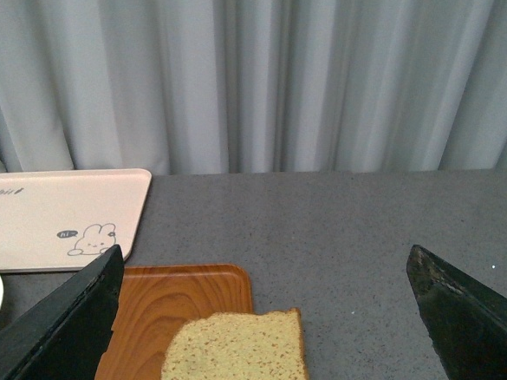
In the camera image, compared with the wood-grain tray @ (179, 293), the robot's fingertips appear higher.
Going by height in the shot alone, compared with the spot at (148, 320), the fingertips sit higher.
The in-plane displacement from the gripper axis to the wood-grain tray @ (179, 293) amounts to 74 millimetres to the left and 286 millimetres down.
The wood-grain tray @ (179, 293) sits 378 millimetres from the gripper's fingertips.
